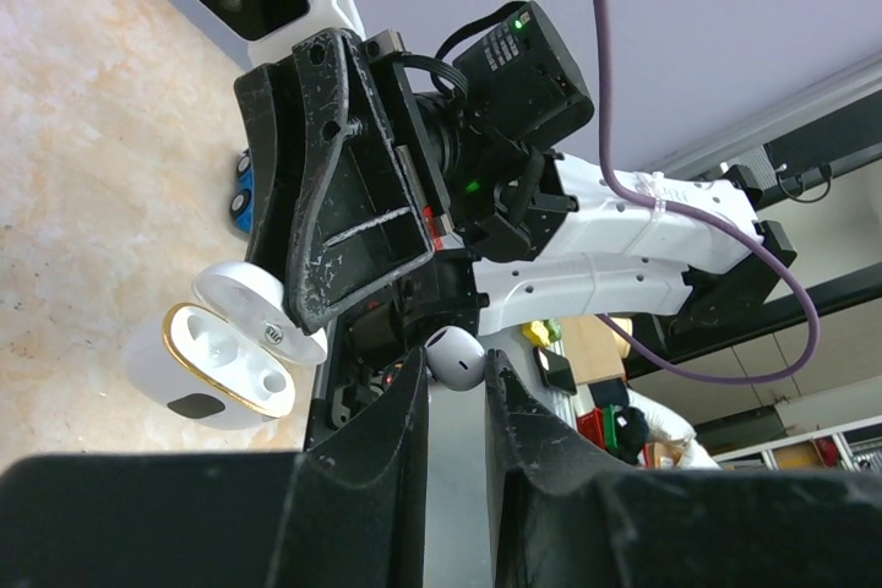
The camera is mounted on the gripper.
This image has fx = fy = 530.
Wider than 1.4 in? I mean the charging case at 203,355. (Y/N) Y.
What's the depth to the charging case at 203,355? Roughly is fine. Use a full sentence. The charging case at 203,355 is at a depth of 6 in.
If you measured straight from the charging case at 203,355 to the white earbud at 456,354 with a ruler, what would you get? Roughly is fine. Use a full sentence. The charging case at 203,355 and the white earbud at 456,354 are 3 in apart.
